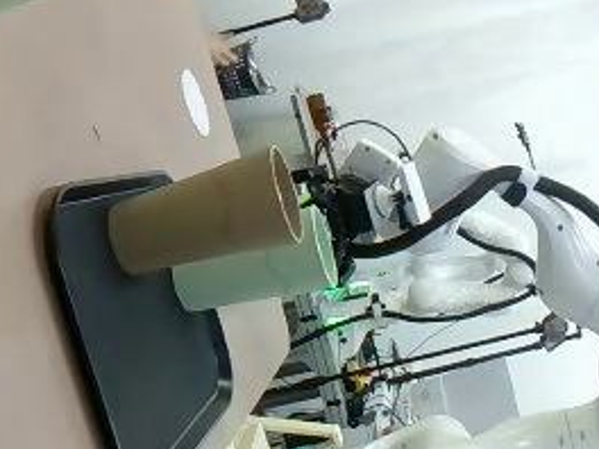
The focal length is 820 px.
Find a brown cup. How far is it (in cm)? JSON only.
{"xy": [237, 207], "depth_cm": 66.9}
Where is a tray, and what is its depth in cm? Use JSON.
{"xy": [155, 370], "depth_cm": 73.6}
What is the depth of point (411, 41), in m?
3.125
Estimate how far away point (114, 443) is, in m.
0.610
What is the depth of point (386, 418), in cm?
282.6
